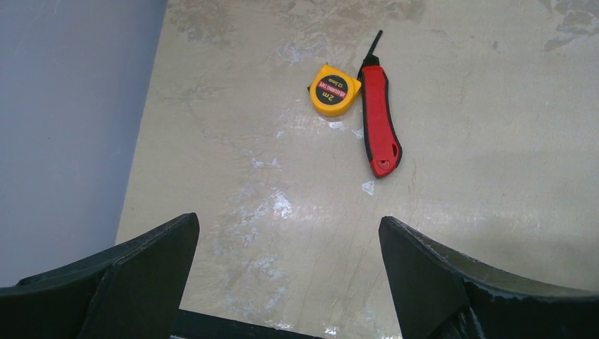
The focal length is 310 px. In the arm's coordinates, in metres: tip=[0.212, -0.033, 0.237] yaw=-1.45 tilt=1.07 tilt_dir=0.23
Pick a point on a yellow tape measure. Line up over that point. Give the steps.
Yellow tape measure: pixel (335, 89)
Going straight down, the gripper lands at: (333, 232)
Gap right in the picture ≈ 0.008 m
Gap up in the picture ≈ 0.173 m
Picture right, in the arm's axes = (cos(yaw), sin(yaw)) = (cos(-1.45), sin(-1.45)) = (0.121, -0.993)
Picture up, in the arm's axes = (-sin(yaw), cos(yaw)) = (0.993, 0.121)
Move = gap right × picture right + gap up × picture up = 0.008 × (0.121, -0.993) + 0.173 × (0.993, 0.121) = (0.173, 0.013) m
Target = tip + move = (0.212, -0.033) + (0.173, 0.013) = (0.385, -0.020) m
Distance to move = √(0.173² + 0.013²) = 0.173 m
Already lined up (within 0.02 m)? 0.173 ≥ 0.02, so no
